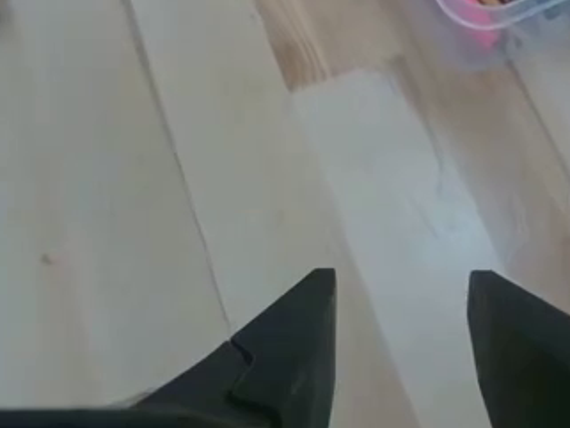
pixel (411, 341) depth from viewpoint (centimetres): 18
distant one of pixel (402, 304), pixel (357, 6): pixel (357, 6)
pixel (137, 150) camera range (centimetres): 21
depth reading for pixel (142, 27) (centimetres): 22
